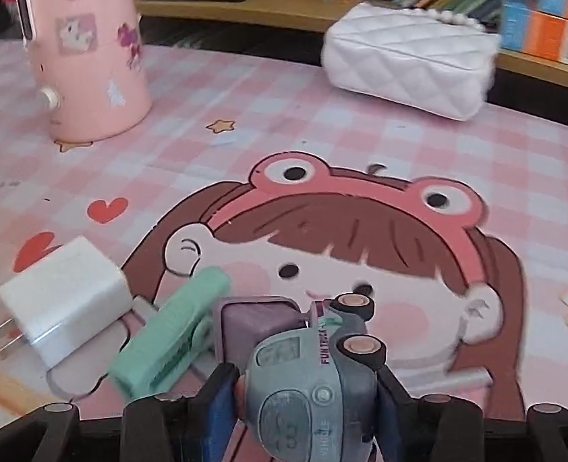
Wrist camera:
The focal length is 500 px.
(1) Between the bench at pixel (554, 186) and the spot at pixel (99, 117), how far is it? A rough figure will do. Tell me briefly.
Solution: Around 12 inches.
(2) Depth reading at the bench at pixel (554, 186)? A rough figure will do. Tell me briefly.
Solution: Close to 12 inches.
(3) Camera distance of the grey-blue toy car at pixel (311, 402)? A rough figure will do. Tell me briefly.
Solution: Maybe 4 inches.
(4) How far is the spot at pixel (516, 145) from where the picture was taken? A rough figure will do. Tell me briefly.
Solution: Roughly 13 inches.
